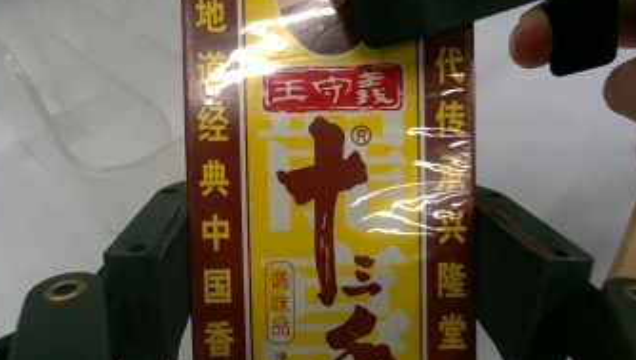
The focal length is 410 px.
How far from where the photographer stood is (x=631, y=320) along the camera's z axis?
61 millimetres

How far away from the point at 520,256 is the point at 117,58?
0.765ft

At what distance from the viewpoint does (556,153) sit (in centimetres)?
26.6

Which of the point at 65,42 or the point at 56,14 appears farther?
the point at 56,14

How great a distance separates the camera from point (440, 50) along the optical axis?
85mm

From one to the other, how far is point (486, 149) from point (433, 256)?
198 millimetres

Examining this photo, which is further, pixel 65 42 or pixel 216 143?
pixel 65 42

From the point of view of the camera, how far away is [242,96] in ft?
0.270

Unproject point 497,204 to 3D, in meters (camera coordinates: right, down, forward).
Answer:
(0.037, 0.005, 0.088)

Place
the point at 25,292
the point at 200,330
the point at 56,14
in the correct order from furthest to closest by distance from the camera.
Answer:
1. the point at 56,14
2. the point at 25,292
3. the point at 200,330

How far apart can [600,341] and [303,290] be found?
0.049 meters

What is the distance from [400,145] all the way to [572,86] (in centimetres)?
30.2

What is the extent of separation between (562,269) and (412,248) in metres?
0.026

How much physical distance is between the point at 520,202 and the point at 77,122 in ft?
0.832

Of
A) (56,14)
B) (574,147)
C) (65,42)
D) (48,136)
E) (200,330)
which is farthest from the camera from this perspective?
(574,147)

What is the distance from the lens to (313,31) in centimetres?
8.3

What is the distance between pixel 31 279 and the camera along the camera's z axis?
170 mm

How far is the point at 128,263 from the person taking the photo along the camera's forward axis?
2.50 inches

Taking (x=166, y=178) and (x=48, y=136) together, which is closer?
(x=48, y=136)

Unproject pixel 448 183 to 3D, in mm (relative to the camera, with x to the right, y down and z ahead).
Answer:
(26, 1, 85)

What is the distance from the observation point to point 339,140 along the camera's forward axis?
84 millimetres

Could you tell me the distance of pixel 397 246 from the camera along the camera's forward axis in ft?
0.277

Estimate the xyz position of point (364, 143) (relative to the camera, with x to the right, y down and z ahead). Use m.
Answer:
(0.009, -0.007, 0.084)
